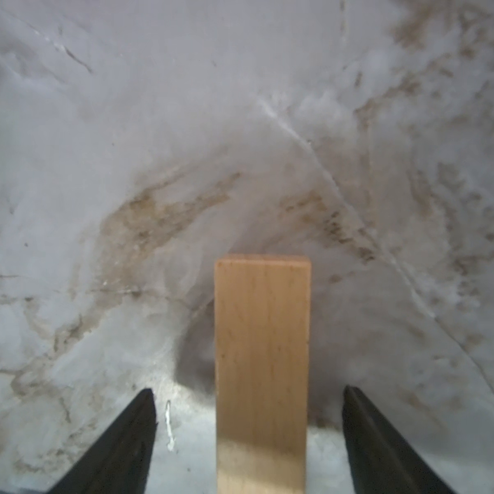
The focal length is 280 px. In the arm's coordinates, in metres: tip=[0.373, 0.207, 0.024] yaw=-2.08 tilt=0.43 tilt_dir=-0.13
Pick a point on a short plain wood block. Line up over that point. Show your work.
Short plain wood block: at (261, 363)
Spot straight below the gripper: (252, 403)
Error right in the image ≈ 0.004 m
Error up in the image ≈ 0.017 m
Image right, in the arm's axes = (cos(yaw), sin(yaw)) = (cos(-2.08), sin(-2.08)) = (-0.487, -0.873)
Image up, in the arm's axes = (-sin(yaw), cos(yaw)) = (0.873, -0.487)
Move = error right × image right + error up × image up = 0.004 × (-0.487, -0.873) + 0.017 × (0.873, -0.487) = (0.013, -0.012) m
Target = tip + move = (0.373, 0.207) + (0.013, -0.012) = (0.386, 0.195) m
Distance to move = √(0.013² + (-0.012)²) = 0.018 m
Lined up to begin with (within 0.02 m)? 0.018 < 0.02, so yes
